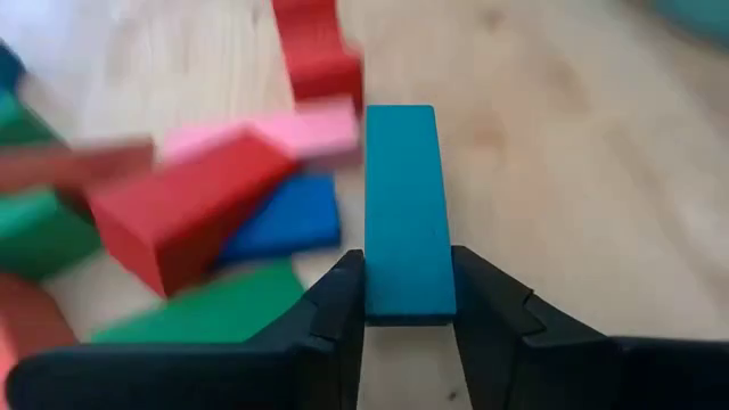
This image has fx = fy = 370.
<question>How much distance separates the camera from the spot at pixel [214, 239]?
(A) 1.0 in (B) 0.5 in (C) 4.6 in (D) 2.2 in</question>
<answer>(C)</answer>
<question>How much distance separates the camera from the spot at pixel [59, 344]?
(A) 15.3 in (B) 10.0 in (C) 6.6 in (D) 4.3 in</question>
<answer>(D)</answer>
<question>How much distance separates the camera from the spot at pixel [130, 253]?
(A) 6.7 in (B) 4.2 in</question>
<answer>(B)</answer>
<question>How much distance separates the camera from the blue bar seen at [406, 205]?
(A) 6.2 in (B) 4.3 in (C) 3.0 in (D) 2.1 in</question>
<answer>(B)</answer>
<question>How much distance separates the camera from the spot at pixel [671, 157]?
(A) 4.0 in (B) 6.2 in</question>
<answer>(B)</answer>
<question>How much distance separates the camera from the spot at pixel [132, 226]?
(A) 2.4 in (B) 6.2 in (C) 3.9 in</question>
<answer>(C)</answer>
